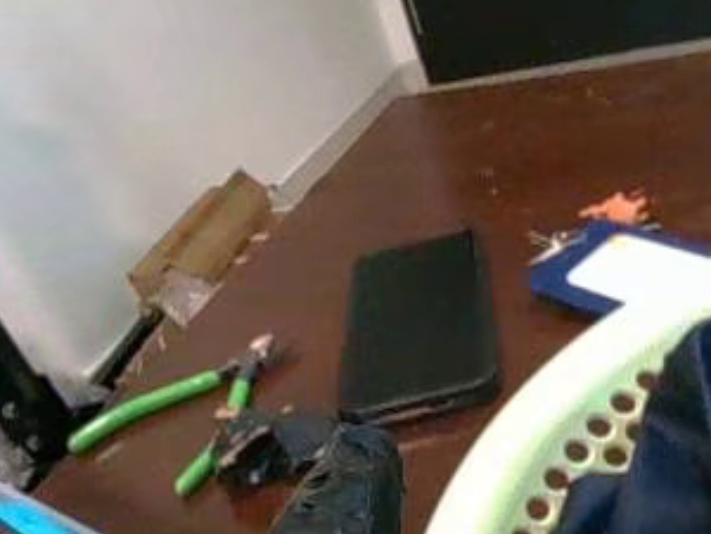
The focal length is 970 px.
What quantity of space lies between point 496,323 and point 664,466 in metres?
0.26

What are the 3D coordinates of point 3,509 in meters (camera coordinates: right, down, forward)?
(-0.126, 0.087, 0.357)

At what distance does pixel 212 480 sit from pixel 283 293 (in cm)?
17.4

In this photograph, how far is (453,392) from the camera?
422 mm

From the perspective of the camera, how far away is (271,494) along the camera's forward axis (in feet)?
1.37

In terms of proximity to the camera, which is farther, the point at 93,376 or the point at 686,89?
the point at 93,376

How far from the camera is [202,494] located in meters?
0.44

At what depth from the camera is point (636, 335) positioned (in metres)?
0.27

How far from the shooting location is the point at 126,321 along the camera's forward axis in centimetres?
172.6

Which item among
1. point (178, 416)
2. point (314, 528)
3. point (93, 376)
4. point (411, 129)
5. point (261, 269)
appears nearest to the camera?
point (314, 528)

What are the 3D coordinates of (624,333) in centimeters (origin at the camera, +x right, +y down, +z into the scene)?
(7.7, 1.9, 27.3)

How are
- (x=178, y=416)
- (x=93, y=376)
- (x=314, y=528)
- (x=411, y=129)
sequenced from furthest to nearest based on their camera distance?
(x=93, y=376), (x=411, y=129), (x=178, y=416), (x=314, y=528)

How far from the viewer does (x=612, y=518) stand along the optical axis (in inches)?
8.46

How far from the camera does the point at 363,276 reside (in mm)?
556

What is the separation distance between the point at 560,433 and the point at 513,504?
0.084 feet

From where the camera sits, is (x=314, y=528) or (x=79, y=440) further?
(x=79, y=440)

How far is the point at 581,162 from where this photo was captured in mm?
608

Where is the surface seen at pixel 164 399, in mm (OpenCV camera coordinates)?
(-99, 70, 518)

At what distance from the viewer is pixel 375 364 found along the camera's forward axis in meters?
0.47

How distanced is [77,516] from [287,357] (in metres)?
0.13

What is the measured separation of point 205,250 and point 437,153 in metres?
1.11

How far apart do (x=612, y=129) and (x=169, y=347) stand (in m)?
0.32
